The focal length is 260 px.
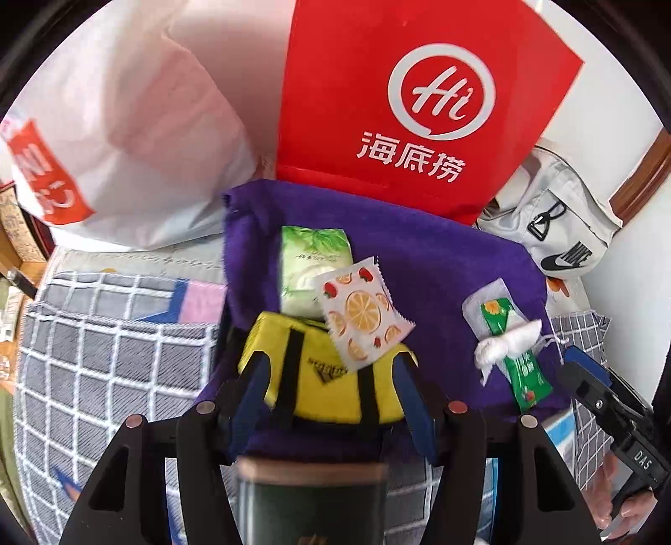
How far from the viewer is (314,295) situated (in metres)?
0.165

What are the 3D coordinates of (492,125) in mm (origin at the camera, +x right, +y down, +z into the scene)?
(131, -134, 146)

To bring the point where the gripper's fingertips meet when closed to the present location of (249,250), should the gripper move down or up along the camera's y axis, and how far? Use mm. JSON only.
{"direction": "up", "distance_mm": 65}

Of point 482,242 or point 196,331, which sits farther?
point 482,242

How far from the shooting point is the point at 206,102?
4.84 inches

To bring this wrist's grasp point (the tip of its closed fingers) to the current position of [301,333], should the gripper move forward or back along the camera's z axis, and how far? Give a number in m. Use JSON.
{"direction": "forward", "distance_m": 0.031}

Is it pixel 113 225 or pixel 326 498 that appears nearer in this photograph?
pixel 326 498

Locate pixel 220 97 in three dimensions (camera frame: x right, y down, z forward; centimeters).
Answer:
(-7.9, -14.0, 13.4)

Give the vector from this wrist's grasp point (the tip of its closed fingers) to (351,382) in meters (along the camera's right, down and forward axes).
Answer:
(0.012, 0.018, 0.014)

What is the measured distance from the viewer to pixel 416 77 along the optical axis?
0.123 meters

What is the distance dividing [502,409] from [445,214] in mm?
207

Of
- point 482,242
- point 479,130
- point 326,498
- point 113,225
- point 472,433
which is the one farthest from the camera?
point 482,242

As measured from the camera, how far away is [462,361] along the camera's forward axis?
20.6 cm

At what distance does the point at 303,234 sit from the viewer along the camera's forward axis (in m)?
0.202

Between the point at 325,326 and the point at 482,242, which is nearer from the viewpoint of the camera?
the point at 325,326

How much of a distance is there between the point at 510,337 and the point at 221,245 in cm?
27.7

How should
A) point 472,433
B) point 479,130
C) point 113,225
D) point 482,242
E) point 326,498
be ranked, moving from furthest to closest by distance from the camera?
point 482,242 → point 479,130 → point 113,225 → point 326,498 → point 472,433

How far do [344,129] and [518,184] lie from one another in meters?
0.221

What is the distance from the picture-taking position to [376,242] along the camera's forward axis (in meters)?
0.241

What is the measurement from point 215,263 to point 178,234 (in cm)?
4.2

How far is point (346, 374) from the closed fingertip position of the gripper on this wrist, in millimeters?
25

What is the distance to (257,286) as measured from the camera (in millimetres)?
183

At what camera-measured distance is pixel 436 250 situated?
0.829 feet

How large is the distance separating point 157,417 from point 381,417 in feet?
0.504

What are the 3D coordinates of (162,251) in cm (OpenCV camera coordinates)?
(-15.1, -3.6, 19.4)

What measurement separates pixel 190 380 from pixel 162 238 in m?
0.113

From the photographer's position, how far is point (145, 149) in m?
0.098
